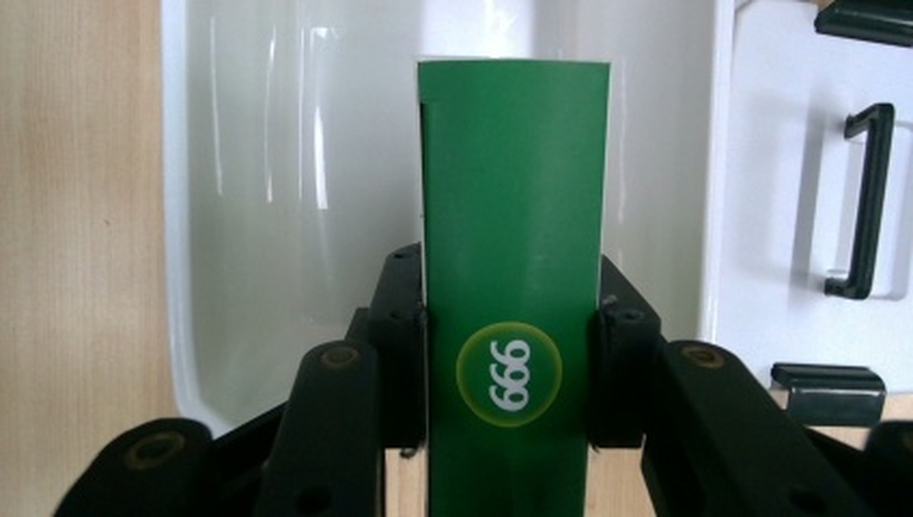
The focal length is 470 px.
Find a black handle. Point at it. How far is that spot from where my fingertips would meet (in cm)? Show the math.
Where the fingertips would meet: at (492, 285), depth ≈ 11.2 cm
Black handle: at (873, 121), depth ≈ 24.5 cm
Ahead = object depth - fingertip depth = 24.5 - 11.2 = 13.3 cm
Right of the fingertips ≈ 21.1 cm
Down from the fingertips ≈ -7.8 cm
Distance = √(ahead² + right² + down²) = √(13.3² + 21.1² + (-7.8)²) = 26.1 cm
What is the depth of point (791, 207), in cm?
27.4
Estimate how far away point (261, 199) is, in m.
0.258
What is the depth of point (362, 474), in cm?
5.1
